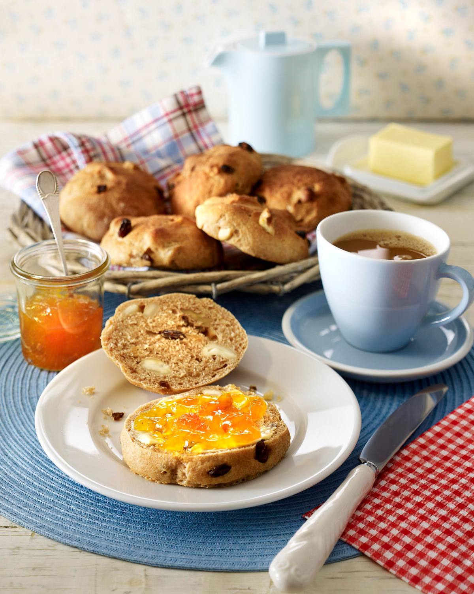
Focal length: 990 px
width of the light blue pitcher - 14.4 cm.
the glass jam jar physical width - 6.3 cm.
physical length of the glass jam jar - 9.8 cm.
